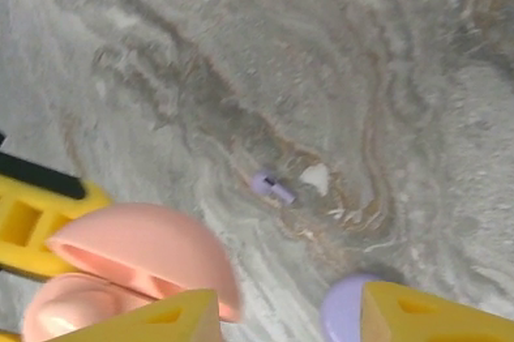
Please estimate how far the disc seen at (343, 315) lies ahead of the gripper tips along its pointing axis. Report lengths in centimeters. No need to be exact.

approximately 14 cm

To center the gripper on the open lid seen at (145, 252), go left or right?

left

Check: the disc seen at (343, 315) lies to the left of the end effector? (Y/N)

N

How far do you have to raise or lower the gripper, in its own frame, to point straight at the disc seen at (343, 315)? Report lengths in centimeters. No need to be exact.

down 15 cm

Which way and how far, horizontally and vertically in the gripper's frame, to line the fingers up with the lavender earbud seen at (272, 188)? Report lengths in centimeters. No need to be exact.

left 1 cm, down 12 cm

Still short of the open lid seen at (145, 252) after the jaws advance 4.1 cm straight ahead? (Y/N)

N

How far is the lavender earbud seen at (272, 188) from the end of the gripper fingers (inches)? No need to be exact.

approximately 9 in

